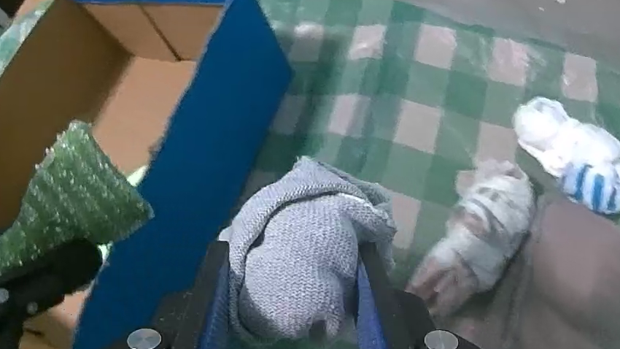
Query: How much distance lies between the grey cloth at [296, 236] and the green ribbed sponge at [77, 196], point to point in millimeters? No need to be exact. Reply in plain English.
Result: It comes to 96 mm.
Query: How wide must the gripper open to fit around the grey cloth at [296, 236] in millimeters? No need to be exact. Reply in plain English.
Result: About 43 mm, judging by the image.
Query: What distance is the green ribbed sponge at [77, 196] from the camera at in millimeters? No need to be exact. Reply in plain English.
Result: I'd estimate 160 mm.
